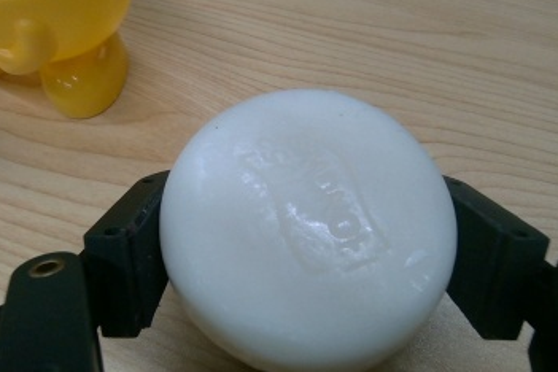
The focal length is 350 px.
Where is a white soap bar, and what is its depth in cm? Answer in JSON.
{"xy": [309, 221], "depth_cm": 6.1}
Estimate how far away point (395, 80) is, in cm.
14.7
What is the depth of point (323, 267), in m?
0.058
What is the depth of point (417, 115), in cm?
13.8
